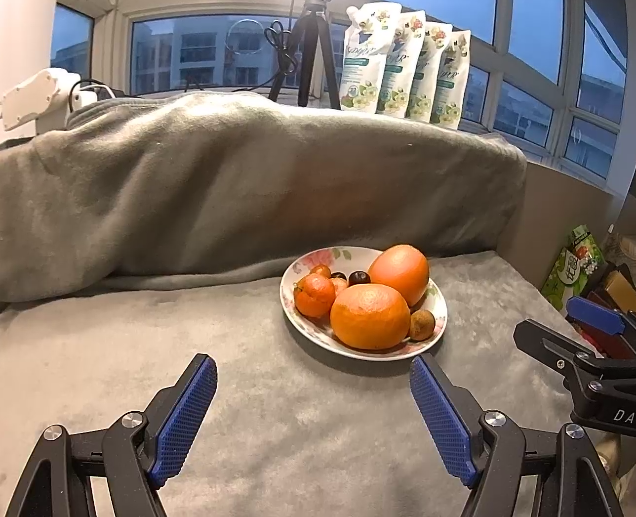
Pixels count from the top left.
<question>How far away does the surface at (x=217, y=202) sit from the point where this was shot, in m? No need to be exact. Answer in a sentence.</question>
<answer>Along the camera's viewing axis, the surface at (x=217, y=202) is 0.31m out.</answer>
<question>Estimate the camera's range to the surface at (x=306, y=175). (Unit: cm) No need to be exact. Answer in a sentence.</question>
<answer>The camera is separated from the surface at (x=306, y=175) by 32cm.</answer>
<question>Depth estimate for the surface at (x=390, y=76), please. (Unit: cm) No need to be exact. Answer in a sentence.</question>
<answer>The surface at (x=390, y=76) is at a depth of 47cm.</answer>
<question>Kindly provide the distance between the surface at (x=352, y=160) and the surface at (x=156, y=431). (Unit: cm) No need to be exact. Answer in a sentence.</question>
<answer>The 3D distance between the surface at (x=352, y=160) and the surface at (x=156, y=431) comes to 32cm.</answer>
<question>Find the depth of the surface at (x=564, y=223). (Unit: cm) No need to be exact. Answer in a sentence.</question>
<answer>The depth of the surface at (x=564, y=223) is 57cm.</answer>
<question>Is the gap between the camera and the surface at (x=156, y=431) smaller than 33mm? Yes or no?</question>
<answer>No.</answer>
